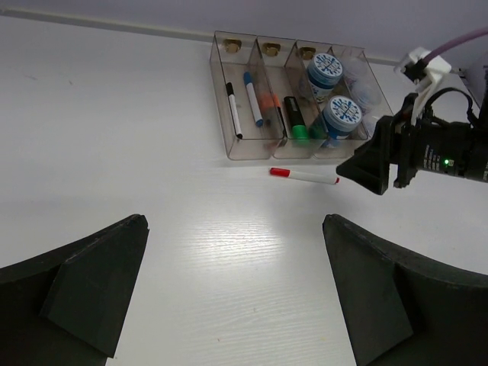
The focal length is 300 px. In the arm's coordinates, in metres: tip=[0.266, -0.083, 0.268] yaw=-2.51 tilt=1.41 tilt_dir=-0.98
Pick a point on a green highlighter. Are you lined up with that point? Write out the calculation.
Green highlighter: at (295, 118)
Spot straight below the gripper: (188, 301)
Error right in the image: about 0.161 m
Error up in the image: about 0.316 m
Image right, in the arm's axes = (cos(yaw), sin(yaw)) = (cos(-2.51), sin(-2.51)) = (-0.807, -0.590)
Image up, in the arm's axes = (-sin(yaw), cos(yaw)) = (0.590, -0.807)
Move = error right * image right + error up * image up = 0.161 * (-0.807, -0.590) + 0.316 * (0.590, -0.807) = (0.057, -0.350) m
Goal = tip + move = (0.266, -0.083) + (0.057, -0.350) = (0.323, -0.433) m
Length of the move = sqrt(0.057^2 + (-0.350)^2) = 0.355 m
Lined up (within 0.02 m)? 0.355 >= 0.02, so no
